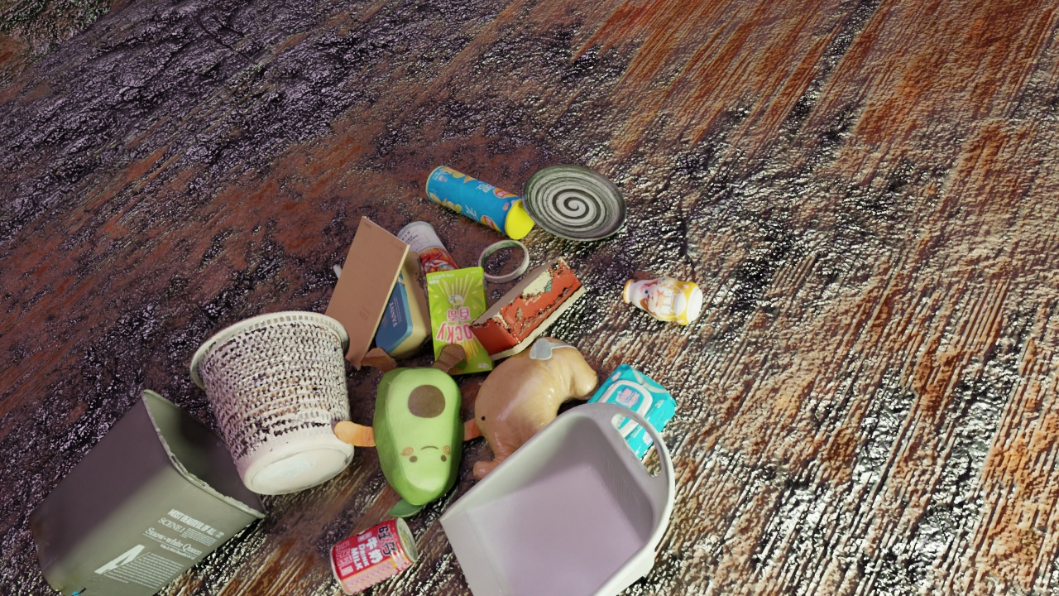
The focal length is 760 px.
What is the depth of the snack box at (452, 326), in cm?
113.2
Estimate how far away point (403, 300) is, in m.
1.16
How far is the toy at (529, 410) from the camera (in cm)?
103.2
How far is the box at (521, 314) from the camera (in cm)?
110.4
